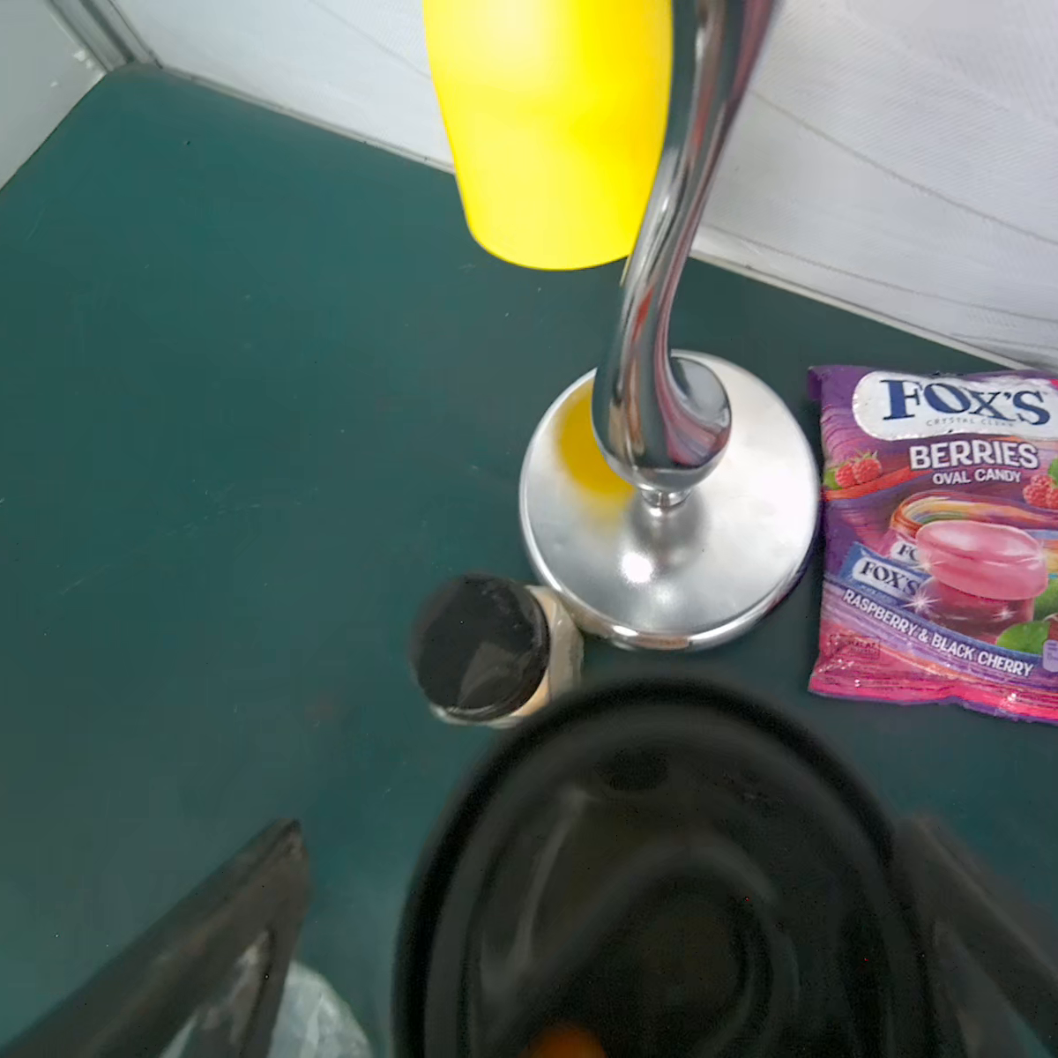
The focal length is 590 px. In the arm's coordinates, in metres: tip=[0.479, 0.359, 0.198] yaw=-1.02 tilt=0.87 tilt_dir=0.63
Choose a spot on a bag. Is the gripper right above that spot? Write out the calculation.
Bag: pixel (974, 607)
Spot straight below the gripper: (629, 816)
Gap right in the picture ≈ 0.147 m
Gap up in the picture ≈ 0.077 m
Picture right, in the arm's axes = (cos(yaw), sin(yaw)) = (cos(-1.02), sin(-1.02)) = (0.523, -0.852)
Picture up, in the arm's axes = (-sin(yaw), cos(yaw)) = (0.852, 0.523)
Move = gap right × picture right + gap up × picture up = 0.147 × (0.523, -0.852) + 0.077 × (0.852, 0.523) = (0.142, -0.085) m
Goal = tip + move = (0.479, 0.359) + (0.142, -0.085) = (0.621, 0.274) m
Length of the move = √(0.142² + (-0.085)²) = 0.165 m
Lined up (within 0.02 m)? 0.165 ≥ 0.02, so no
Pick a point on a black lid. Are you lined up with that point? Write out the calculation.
Black lid: pixel (480, 626)
Spot straight below the gripper: (629, 816)
Gap right in the picture ≈ -0.042 m
Gap up in the picture ≈ 0.053 m
Picture right, in the arm's axes = (cos(yaw), sin(yaw)) = (cos(-1.02), sin(-1.02)) = (0.523, -0.852)
Picture up, in the arm's axes = (-sin(yaw), cos(yaw)) = (0.852, 0.523)
Move = gap right × picture right + gap up × picture up = -0.042 × (0.523, -0.852) + 0.053 × (0.852, 0.523) = (0.023, 0.064) m
Goal = tip + move = (0.479, 0.359) + (0.023, 0.064) = (0.502, 0.423) m
Length of the move = √(0.023² + 0.064²) = 0.068 m
Lined up (within 0.02 m)? 0.068 ≥ 0.02, so no
